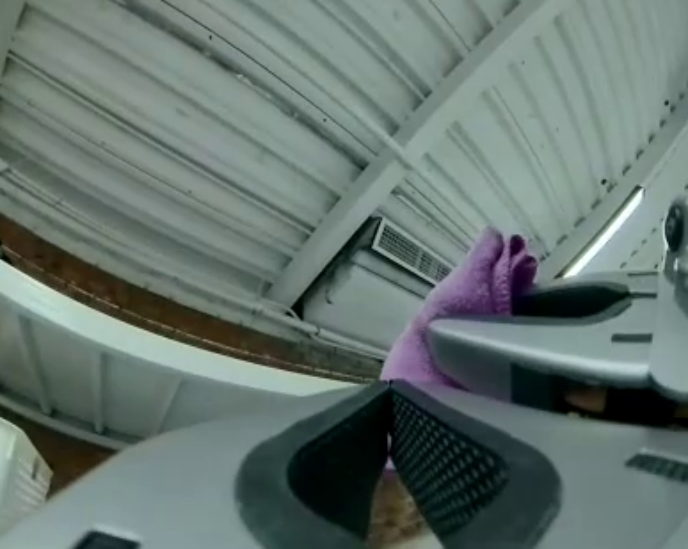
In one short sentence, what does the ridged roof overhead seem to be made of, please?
It seems to be made of corrugated metal sheeting.
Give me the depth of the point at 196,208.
1.3m
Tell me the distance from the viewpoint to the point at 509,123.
1.2m
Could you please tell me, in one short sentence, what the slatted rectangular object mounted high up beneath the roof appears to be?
It appears to be an air vent grille.
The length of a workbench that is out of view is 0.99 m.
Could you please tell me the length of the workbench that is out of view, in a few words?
0.99 m
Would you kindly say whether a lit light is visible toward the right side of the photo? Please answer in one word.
Yes
